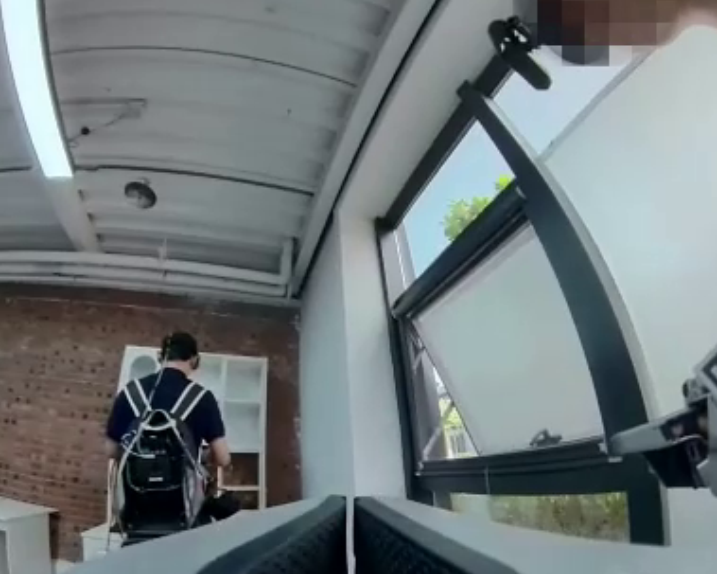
Along the camera's viewing axis, point <250, 349> is 2.15 meters out.
The distance from the camera to point <237, 122> is 1.51 meters.
Comparing point <314, 394> and point <507, 220>, the more distant object is point <314, 394>.
Of point <332, 232> and point <364, 260>, the one in front from the camera's view is point <364, 260>.
In camera coordinates, point <89, 341> has a depth of 1.62 meters.
